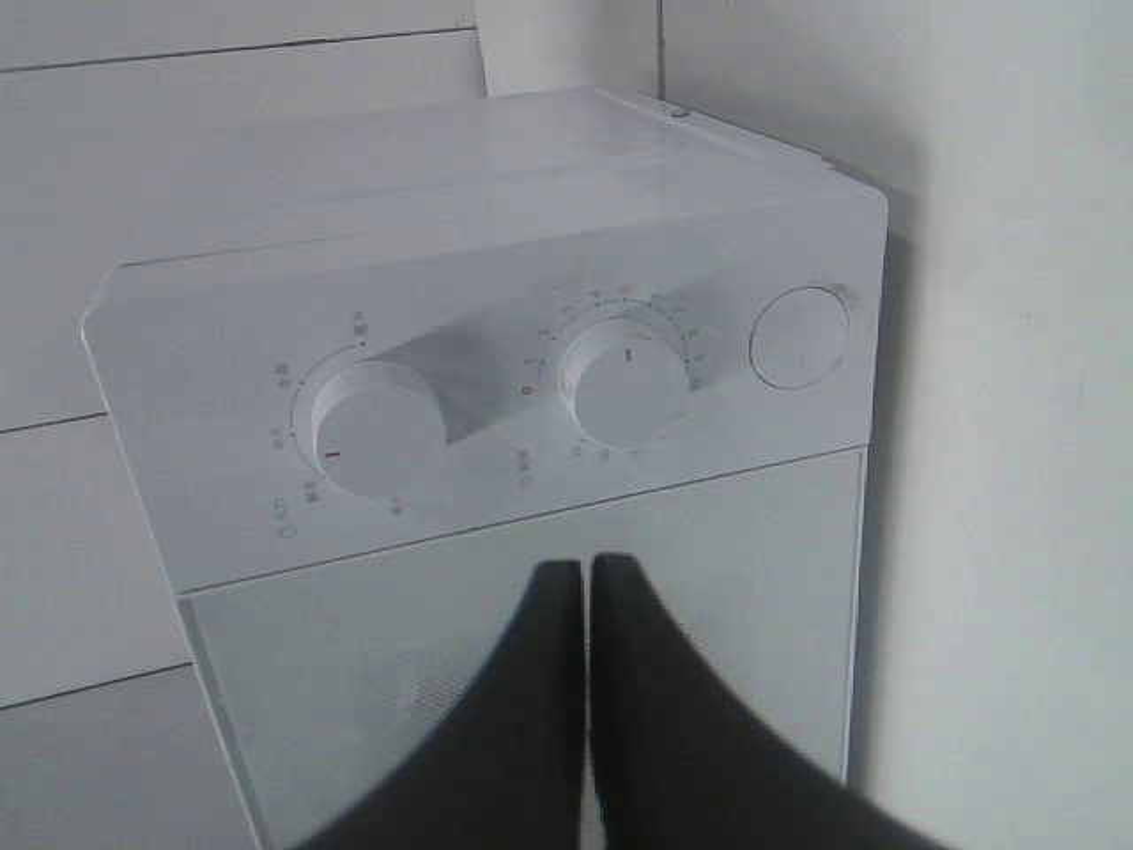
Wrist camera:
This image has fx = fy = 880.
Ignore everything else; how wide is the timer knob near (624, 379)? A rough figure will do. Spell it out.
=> four centimetres
